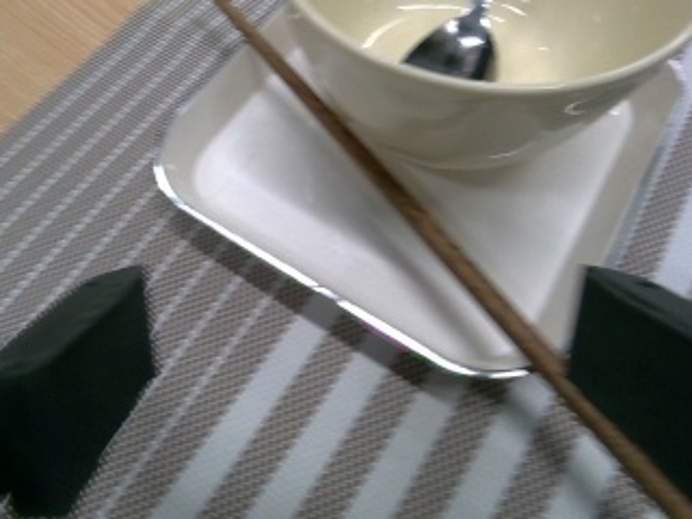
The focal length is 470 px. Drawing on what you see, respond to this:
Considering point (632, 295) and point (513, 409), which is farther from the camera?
point (513, 409)

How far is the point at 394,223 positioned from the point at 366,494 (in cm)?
8.7

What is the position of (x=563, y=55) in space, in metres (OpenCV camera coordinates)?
(0.077, -0.073, 0.172)

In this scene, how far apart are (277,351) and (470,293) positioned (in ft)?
0.206

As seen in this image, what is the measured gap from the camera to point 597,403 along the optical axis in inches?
3.31

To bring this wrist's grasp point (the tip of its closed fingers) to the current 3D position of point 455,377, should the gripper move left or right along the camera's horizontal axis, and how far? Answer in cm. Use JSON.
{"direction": "right", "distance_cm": 3.2}

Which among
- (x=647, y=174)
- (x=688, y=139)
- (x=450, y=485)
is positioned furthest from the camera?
(x=688, y=139)

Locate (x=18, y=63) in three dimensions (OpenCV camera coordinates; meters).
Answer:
(-0.149, -0.089, 0.203)

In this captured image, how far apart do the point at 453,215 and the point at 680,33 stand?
7.7 cm

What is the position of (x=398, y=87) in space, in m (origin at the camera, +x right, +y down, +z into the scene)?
(0.013, -0.043, 0.118)

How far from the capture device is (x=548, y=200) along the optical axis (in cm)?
17.1

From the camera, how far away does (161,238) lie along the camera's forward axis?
0.168 meters

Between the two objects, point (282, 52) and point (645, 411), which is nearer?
point (645, 411)

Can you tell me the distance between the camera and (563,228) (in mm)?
166

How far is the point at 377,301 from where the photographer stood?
0.513ft

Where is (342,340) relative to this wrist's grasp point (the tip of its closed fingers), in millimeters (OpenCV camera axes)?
(-3, 18, 40)

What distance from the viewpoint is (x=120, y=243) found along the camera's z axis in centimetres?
16.7

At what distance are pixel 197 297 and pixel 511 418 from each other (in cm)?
10.7

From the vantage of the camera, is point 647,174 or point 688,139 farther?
point 688,139

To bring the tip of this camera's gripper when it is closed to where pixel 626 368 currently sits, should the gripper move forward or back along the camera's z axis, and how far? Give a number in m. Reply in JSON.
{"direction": "back", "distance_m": 0.034}

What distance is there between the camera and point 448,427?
14.1 cm

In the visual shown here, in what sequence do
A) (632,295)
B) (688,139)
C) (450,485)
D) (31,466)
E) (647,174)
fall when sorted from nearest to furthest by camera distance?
(31,466), (632,295), (450,485), (647,174), (688,139)

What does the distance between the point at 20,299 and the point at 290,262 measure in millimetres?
97

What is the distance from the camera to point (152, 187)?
17.7cm

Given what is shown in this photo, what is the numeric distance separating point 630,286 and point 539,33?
13.4 centimetres

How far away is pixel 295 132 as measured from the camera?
7.24 inches

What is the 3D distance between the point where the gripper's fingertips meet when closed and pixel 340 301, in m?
0.027
